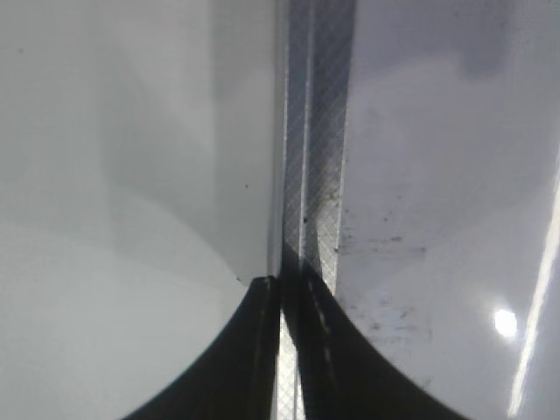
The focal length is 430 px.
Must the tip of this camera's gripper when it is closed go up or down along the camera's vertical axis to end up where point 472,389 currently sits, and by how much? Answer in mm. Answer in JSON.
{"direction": "down", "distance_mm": 37}

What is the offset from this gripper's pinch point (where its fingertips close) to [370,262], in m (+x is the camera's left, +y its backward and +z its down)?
(-0.025, -0.008, -0.012)

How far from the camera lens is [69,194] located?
115 mm

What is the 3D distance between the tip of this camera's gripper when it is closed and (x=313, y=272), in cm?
1.4

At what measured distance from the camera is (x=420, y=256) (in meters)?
0.131

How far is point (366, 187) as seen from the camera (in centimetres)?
12.1

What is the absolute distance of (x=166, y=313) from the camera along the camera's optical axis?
0.431 ft

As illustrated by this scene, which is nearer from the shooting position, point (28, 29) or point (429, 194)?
point (28, 29)

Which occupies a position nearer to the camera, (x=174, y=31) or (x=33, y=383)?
(x=174, y=31)

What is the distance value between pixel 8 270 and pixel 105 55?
6.5 centimetres

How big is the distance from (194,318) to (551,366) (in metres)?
0.128

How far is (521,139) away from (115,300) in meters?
0.125

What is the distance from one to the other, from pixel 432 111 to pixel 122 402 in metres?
0.130

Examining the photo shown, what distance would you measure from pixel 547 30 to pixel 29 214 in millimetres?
144

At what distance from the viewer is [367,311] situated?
0.135 meters

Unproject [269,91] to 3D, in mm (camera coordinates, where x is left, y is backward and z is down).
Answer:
(3, -113, -27)

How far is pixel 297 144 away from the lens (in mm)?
115

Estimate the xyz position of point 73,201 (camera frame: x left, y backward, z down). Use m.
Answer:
(0.055, -0.115, 0.002)

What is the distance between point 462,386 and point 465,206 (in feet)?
0.225

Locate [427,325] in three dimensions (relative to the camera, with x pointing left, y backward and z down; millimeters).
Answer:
(-48, -140, 42)

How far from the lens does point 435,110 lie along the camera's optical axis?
116mm

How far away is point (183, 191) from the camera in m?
0.119

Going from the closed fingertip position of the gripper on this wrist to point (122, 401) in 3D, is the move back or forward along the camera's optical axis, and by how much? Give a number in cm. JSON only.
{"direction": "forward", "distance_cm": 1.9}

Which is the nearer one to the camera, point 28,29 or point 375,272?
point 28,29

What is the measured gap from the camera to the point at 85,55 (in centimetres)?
10.4
